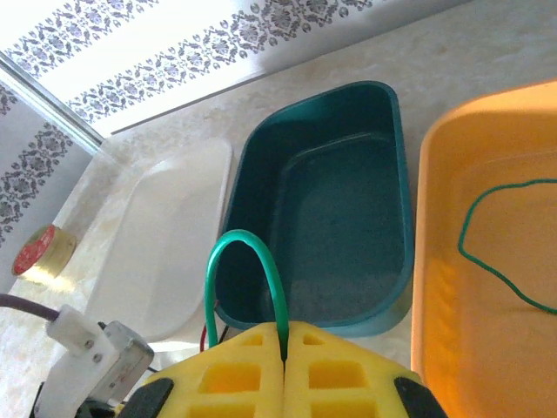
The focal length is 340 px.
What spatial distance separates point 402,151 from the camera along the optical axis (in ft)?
0.863

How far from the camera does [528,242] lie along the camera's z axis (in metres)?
0.241

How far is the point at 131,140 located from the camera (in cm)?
72.4

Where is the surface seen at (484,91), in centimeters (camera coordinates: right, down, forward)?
(20.6, -12.2, 33.9)

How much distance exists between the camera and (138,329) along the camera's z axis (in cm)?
39.0

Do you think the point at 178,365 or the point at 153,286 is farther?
the point at 153,286

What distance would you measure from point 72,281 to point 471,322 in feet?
1.765

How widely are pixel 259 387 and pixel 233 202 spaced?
0.905ft

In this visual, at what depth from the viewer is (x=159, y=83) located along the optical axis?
66.7cm

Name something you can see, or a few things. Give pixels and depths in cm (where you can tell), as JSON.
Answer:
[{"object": "orange tray", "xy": [445, 287], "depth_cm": 23.3}, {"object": "green cable", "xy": [248, 240]}]

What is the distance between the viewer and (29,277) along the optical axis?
0.544 m

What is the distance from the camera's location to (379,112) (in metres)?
0.350

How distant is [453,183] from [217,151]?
0.866 feet

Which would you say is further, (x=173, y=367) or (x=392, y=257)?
(x=392, y=257)

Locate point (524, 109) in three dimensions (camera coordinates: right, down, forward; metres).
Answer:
(0.181, -0.076, 0.250)

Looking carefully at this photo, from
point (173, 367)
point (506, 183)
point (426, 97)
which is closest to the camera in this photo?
point (173, 367)

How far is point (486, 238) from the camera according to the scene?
0.257 meters

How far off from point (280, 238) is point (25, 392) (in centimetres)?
38.8
